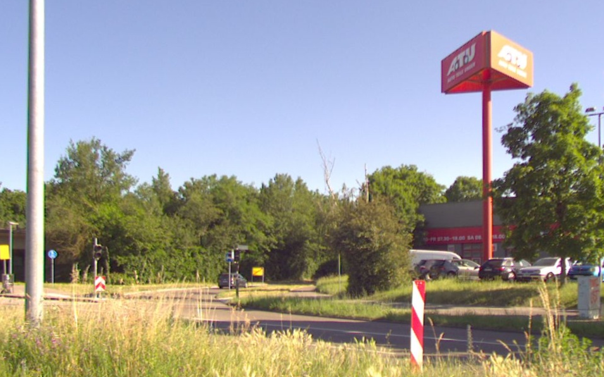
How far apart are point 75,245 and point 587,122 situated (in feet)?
193

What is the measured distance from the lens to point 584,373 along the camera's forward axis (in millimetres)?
9342

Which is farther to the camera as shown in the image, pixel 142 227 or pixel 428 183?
pixel 428 183

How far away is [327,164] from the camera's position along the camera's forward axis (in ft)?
157

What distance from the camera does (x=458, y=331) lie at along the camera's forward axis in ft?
60.5

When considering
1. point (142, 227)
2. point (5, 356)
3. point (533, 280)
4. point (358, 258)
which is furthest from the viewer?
point (142, 227)

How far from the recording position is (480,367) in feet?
32.6

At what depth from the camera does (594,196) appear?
25.8 meters

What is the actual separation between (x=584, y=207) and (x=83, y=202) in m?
59.1

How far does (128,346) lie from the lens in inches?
271

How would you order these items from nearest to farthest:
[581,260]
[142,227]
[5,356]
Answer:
1. [5,356]
2. [581,260]
3. [142,227]

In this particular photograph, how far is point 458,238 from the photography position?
6155 centimetres

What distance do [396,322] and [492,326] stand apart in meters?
3.57

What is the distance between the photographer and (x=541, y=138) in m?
28.1

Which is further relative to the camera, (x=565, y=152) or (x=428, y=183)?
(x=428, y=183)

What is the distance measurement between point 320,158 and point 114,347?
135ft

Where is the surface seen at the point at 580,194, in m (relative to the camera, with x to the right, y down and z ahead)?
(11.61, 0.27, 26.23)

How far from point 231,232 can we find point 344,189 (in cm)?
3276

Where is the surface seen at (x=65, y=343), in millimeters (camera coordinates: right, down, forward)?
(-2665, 1697, 7024)

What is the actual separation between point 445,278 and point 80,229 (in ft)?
165

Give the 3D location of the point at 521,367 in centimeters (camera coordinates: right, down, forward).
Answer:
(361, 286, 1008)

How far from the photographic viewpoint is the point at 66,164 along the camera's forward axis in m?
74.3
